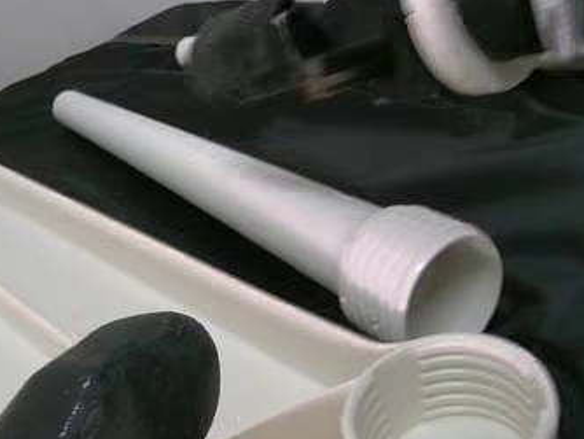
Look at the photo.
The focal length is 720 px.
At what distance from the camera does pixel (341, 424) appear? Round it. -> About 8 inches.
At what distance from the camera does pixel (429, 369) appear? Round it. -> About 8 inches.
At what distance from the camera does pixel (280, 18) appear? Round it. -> About 9 inches.
